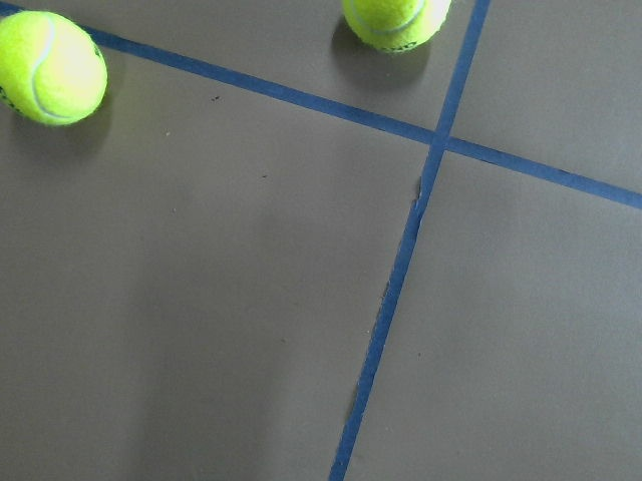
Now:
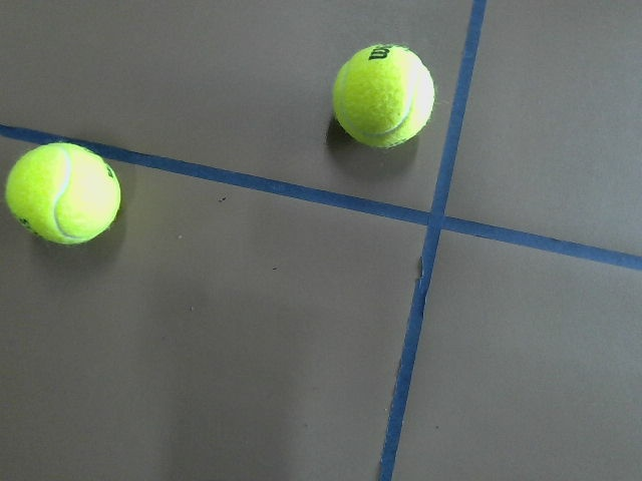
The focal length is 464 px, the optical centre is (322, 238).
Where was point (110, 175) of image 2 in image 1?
[97, 54]
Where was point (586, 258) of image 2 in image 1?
[594, 193]
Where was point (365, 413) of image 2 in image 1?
[346, 333]
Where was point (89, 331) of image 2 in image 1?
[65, 224]
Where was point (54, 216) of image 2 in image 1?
[32, 86]
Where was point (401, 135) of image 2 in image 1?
[412, 36]
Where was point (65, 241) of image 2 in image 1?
[44, 118]
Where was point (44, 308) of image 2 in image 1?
[20, 196]
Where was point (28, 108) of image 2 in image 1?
out of view
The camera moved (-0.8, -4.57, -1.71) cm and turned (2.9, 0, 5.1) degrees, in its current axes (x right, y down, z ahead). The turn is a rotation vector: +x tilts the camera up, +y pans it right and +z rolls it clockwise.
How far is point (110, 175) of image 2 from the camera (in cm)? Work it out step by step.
Match in image 1: (97, 54)
Lens distortion: small
With the camera's turn undone = (97, 54) rotated by (-2.9, 0, -5.1) degrees = (87, 101)
Disparity in y = 101 - 175 = -74 px
Pixels from centre = 101 - 238 = -137 px
Depth = (focal length · move down - pixels from centre · move ahead) / disparity = (464 · (-4.57) - (-137) · (-1.71)) / (-74) = (-2120.48 - 234.27) / (-74) = -2354.75 / (-74) = 31.8 cm
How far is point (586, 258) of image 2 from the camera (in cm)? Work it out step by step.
Match in image 1: (594, 193)
Lens distortion: small
With the camera's turn undone = (594, 193) rotated by (-2.9, 0, -5.1) degrees = (589, 193)
Disparity in y = 193 - 258 = -65 px
Pixels from centre = 193 - 238 = -45 px
Depth = (focal length · move down - pixels from centre · move ahead) / disparity = (464 · (-4.57) - (-45) · (-1.71)) / (-65) = (-2120.48 - 76.95) / (-65) = -2197.43 / (-65) = 33.8 cm
